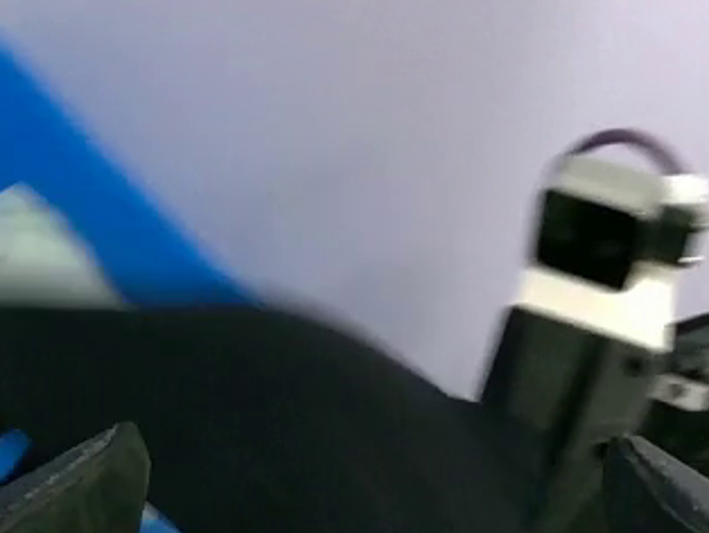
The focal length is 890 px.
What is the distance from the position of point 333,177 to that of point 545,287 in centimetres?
42.1

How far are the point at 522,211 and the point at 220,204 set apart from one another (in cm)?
25.1

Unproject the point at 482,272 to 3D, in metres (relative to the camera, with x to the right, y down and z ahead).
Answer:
(0.107, 0.005, 0.738)

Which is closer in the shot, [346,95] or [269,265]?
[346,95]

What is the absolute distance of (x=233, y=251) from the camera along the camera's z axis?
76.6 cm

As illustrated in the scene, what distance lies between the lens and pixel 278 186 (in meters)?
0.741

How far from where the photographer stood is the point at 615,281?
1.065 feet

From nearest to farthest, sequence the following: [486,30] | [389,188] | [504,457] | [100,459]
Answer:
1. [100,459]
2. [504,457]
3. [486,30]
4. [389,188]

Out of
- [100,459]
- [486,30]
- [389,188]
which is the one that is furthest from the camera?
[389,188]

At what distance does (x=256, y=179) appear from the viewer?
74.2 cm

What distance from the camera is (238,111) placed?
72.7 centimetres

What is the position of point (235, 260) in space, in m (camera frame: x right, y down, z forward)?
(-0.101, -0.004, 0.769)

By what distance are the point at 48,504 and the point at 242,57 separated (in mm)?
633

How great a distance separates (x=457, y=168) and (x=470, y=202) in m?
0.030

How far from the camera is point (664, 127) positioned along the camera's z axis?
687 mm

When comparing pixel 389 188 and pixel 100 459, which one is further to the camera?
pixel 389 188

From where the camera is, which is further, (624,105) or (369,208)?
(369,208)

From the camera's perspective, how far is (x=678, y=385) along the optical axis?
12.39 inches

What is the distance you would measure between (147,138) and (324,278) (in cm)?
18.4

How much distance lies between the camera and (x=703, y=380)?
0.363 m

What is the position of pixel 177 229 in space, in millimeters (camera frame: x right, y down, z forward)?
(-147, -30, 751)

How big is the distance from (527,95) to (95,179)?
1.149 feet

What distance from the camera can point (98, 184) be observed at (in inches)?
29.00
